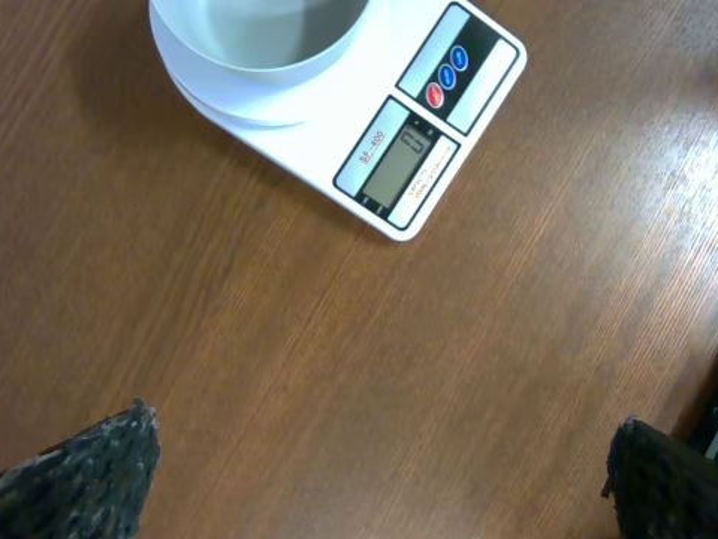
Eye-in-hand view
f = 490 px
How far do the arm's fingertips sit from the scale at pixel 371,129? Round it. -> 24 cm
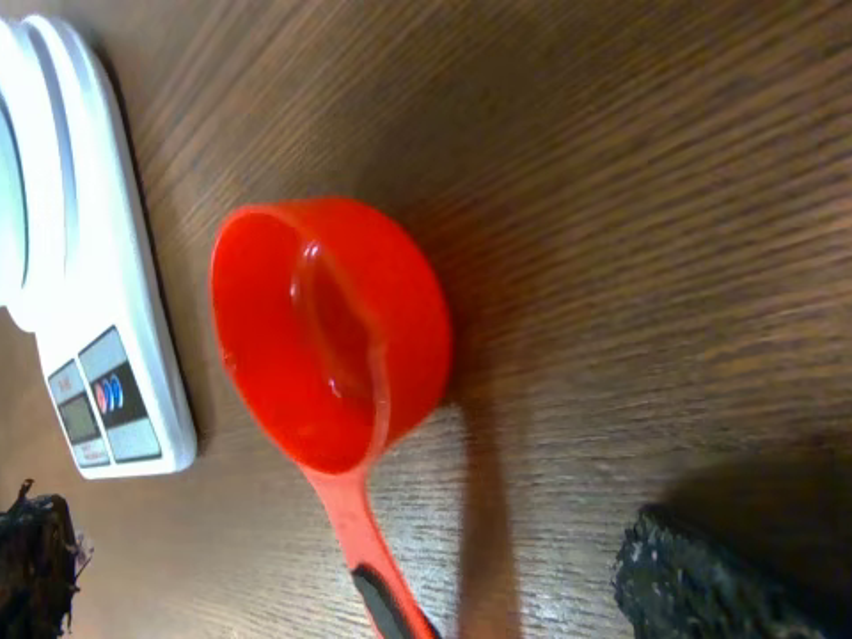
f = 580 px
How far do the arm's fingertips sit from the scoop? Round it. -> 5 cm
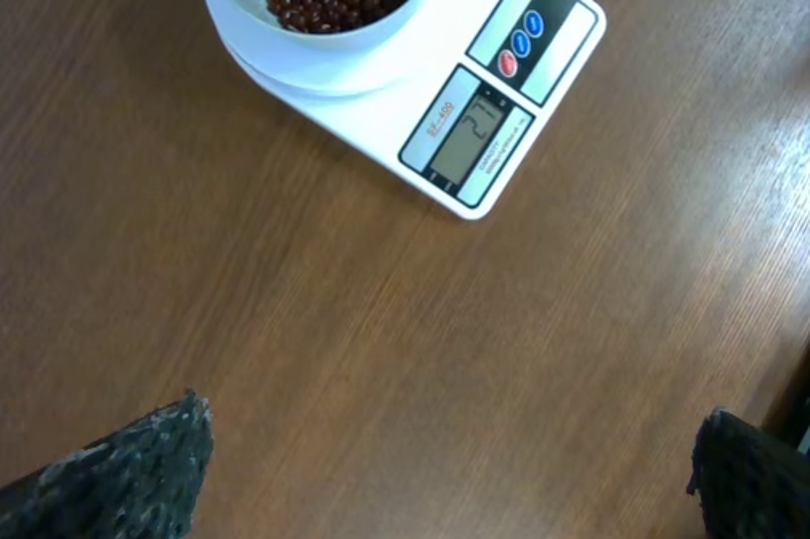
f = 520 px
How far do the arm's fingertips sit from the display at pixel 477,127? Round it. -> 24 cm
